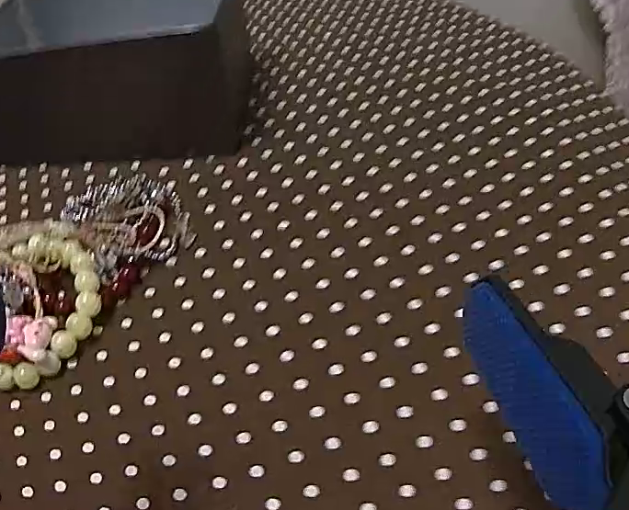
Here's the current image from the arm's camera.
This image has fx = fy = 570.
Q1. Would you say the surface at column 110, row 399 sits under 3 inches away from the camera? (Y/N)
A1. N

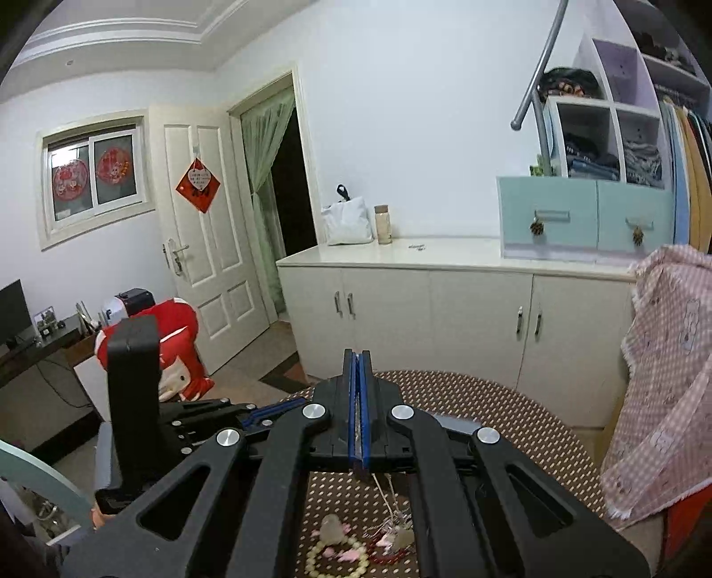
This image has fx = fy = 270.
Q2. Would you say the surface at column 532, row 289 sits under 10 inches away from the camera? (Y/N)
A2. N

